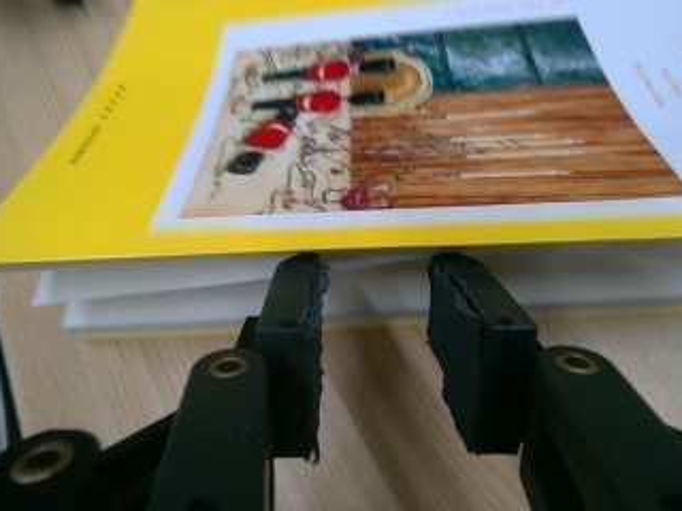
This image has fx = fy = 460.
Guess how far point <3, 392> is from the lens. 19.4 cm
Guess how far point <491, 54> is from the lens. 14.9 cm
Guess how far point <165, 350> is from the lens. 13.2 cm
Guess how far point <538, 290> is from the lens. 11.1 cm
Guess how far point <501, 35> is from the lens. 15.7 cm
Guess how far point <79, 414> is from the lens. 12.7 cm
Quick one: depth of point <525, 397>? 7.1 cm
